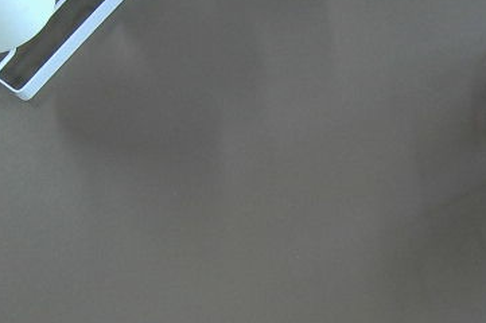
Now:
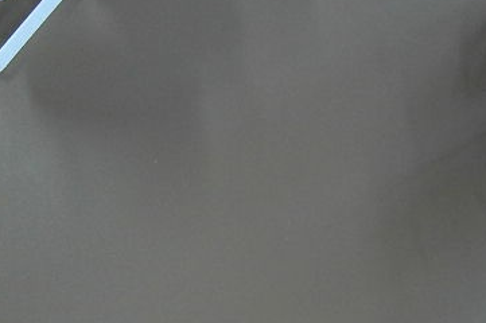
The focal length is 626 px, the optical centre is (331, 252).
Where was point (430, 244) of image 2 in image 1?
[432, 286]
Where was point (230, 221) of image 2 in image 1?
[243, 254]
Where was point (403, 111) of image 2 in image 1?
[413, 156]
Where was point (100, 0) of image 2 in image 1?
[129, 34]
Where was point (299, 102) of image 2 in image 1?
[314, 143]
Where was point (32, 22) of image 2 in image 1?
[63, 52]
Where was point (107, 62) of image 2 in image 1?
[132, 94]
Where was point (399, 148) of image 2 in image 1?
[407, 192]
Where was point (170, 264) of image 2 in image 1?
[183, 292]
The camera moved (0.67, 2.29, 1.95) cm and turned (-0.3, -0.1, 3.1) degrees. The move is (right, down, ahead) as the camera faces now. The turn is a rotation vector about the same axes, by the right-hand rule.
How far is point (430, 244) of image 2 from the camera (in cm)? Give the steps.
In image 1: (432, 286)
Lens distortion: small
Corrected for the turn = (432, 286) rotated by (0.3, 0.1, -3.1) degrees = (435, 277)
Shift in y = 277 - 244 = 33 px
Pixels from centre = 277 - 252 = 25 px
Depth = (focal length · move down - pixels from centre · move ahead) / shift = (626 · 2.29 - 25 · 1.95) / 33 = (1433.54 - 48.75) / 33 = 1384.79 / 33 = 42.0 cm
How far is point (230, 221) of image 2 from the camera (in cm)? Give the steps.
In image 1: (243, 254)
Lens distortion: small
Corrected for the turn = (243, 254) rotated by (0.3, 0.1, -3.1) degrees = (244, 255)
Shift in y = 255 - 221 = 34 px
Pixels from centre = 255 - 252 = 3 px
Depth = (focal length · move down - pixels from centre · move ahead) / shift = (626 · 2.29 - 3 · 1.95) / 34 = (1433.54 - 5.85) / 34 = 1427.69 / 34 = 42.0 cm
